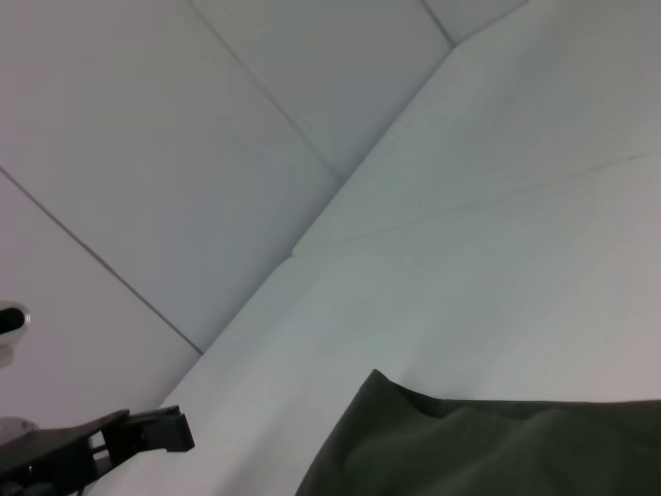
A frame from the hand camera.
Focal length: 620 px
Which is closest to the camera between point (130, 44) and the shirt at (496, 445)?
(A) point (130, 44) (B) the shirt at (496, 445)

B

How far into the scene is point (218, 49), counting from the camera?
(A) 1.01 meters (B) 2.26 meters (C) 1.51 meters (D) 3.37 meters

A

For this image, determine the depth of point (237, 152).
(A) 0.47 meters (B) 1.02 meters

B

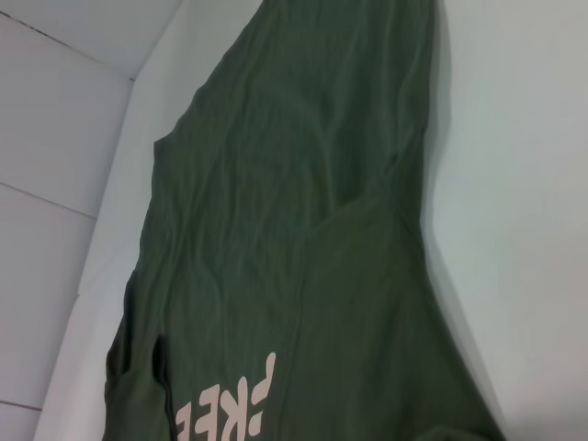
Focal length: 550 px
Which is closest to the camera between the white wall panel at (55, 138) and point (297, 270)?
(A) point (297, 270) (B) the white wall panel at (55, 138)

A

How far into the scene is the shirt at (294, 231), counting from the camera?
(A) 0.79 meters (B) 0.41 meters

B

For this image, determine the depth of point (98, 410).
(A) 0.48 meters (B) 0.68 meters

B

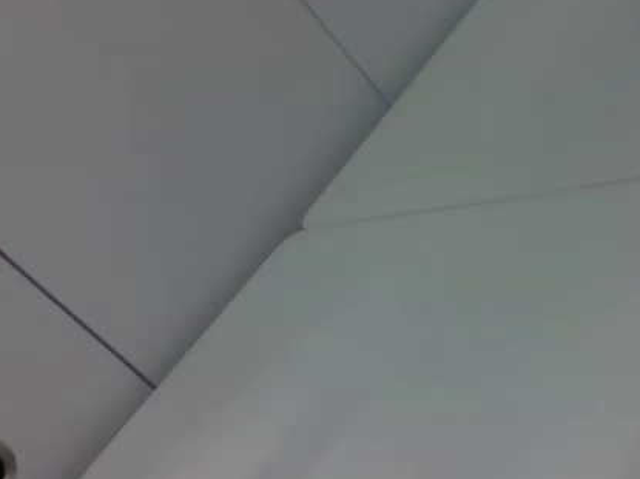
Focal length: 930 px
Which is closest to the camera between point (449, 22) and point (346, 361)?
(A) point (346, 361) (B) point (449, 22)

A

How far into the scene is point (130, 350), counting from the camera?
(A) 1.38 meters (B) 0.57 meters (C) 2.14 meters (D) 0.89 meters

D

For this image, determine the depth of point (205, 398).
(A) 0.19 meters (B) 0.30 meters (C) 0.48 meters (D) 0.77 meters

D

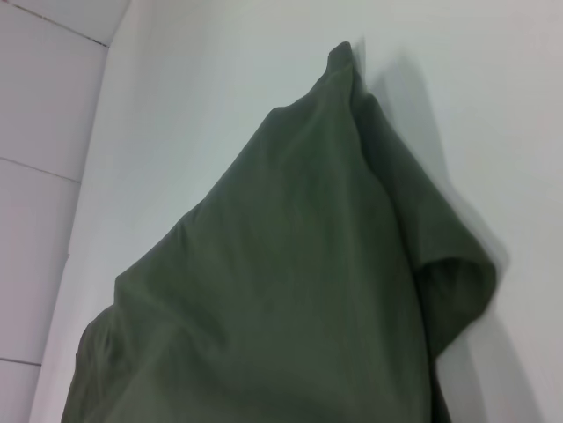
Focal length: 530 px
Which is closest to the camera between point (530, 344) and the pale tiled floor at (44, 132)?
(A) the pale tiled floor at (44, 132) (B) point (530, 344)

B

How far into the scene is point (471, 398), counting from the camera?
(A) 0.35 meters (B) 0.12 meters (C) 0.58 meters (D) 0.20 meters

D

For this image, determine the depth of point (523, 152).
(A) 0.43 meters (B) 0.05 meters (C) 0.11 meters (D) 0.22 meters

D

